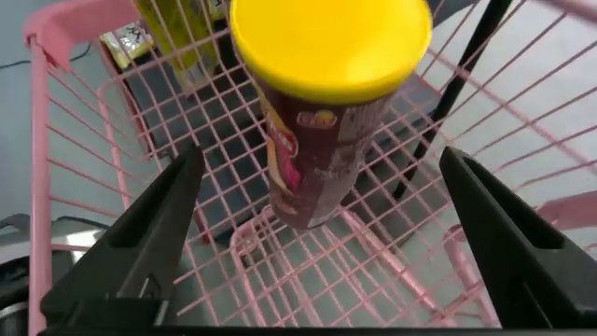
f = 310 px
Prompt: Work out how far the surface at (524,254) is from the camera's viewpoint. Reply in plain English.
Response: The camera is 7.6 centimetres from the surface at (524,254).

Prompt: Depth of the surface at (552,280) from the viewer? Reply in plain English.
Response: Close to 6.8 centimetres.

Prompt: Quick one: the surface at (19,264) or the surface at (40,108), which is farther out from the camera? Reply in plain English.
Response: It would be the surface at (19,264).

Prompt: Which one is less deep in the scene, the surface at (242,15) or the surface at (40,147)? Reply in plain English.
Response: Going with the surface at (242,15).

Prompt: Tell me how far it is between the surface at (19,264) and the surface at (40,147). Reply in plain English.
Response: Close to 65.8 centimetres.

Prompt: What depth would a depth sensor at the camera report for the surface at (111,251)? Reply in plain English.
Response: Estimated at 7.6 centimetres.

